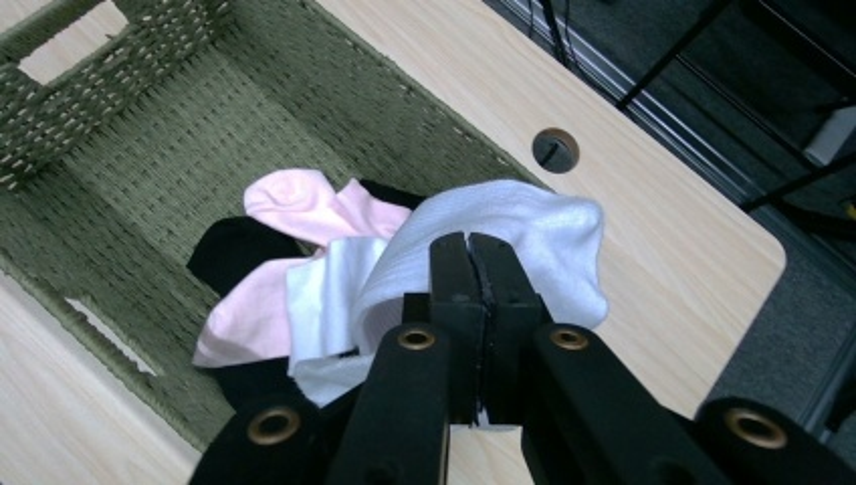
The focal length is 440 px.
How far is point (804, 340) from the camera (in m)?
1.074
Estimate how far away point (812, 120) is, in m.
1.240
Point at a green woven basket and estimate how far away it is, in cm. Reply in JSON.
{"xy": [237, 89], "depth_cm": 41.1}
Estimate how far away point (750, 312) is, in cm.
41.9
